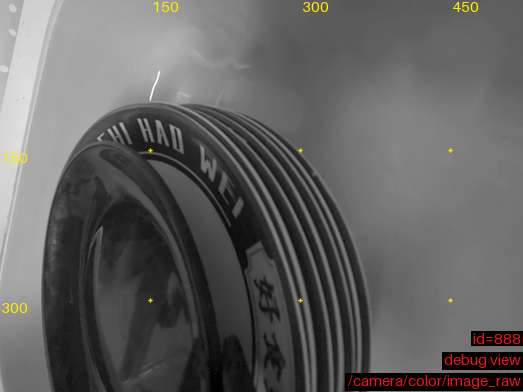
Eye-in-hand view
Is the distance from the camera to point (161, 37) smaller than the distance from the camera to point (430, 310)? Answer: no
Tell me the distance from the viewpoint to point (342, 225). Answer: It's about 11.0 centimeters away.
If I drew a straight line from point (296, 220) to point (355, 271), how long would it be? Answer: Roughly 3.0 centimeters.
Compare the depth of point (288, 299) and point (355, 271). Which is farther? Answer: That's point (355, 271).
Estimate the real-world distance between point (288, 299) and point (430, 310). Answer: Roughly 6.2 centimeters.
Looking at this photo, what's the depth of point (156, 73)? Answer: Point (156, 73) sits about 17.6 centimeters away.
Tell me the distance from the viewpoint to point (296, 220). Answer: Looks like 9.6 centimeters.
